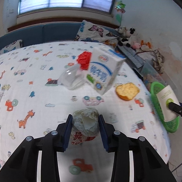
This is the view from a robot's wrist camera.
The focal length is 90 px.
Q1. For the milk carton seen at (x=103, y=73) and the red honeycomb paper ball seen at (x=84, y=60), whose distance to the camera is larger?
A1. The red honeycomb paper ball.

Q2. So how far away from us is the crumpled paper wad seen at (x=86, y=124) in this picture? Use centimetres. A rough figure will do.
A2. 10 cm.

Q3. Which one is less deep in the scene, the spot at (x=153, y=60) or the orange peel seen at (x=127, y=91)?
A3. The orange peel seen at (x=127, y=91).

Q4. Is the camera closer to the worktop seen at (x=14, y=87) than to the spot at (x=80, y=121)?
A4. No.

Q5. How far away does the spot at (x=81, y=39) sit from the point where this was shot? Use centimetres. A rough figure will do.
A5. 95 cm.

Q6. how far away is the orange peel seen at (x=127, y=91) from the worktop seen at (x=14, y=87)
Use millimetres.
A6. 333 mm.

